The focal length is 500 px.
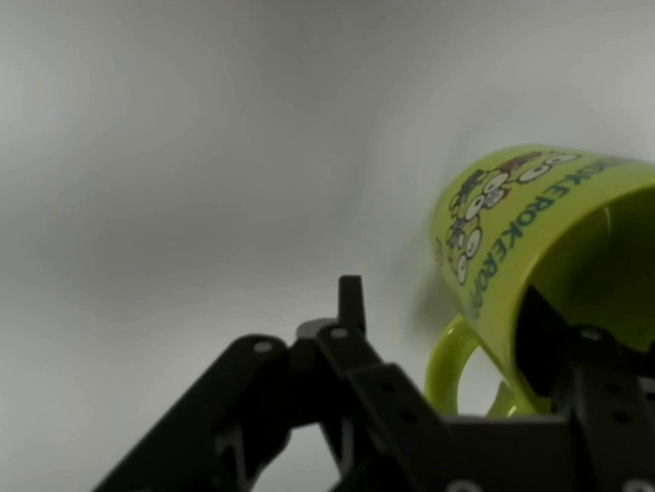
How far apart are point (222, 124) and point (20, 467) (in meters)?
0.20

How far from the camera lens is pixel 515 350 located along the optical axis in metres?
0.15

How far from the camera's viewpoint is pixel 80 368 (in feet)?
0.79

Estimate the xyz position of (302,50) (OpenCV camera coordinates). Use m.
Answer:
(-0.010, -0.078, 0.202)

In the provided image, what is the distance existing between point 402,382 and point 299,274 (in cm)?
13.6

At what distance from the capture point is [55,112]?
0.21m

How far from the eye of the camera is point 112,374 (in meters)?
0.24

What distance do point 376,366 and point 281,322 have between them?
138mm

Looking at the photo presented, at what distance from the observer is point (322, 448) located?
10.19 inches

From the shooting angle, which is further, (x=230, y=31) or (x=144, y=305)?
(x=144, y=305)

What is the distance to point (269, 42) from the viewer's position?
0.20m

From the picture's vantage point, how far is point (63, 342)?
0.24 meters

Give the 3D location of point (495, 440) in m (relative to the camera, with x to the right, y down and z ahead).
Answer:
(0.031, 0.035, 0.090)

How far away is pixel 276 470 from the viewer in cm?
26.2

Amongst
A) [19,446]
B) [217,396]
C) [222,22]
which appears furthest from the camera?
[19,446]

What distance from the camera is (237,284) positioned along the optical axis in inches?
9.10

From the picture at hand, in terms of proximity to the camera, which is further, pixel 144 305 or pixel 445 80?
pixel 144 305

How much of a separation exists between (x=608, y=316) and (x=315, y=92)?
0.499 ft

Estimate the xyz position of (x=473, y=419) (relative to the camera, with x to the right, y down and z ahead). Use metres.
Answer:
(0.029, 0.034, 0.098)

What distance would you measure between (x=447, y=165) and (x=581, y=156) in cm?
6.6

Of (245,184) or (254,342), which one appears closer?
(254,342)

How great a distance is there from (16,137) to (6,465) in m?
0.17

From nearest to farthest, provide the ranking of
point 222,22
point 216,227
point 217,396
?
point 217,396, point 222,22, point 216,227
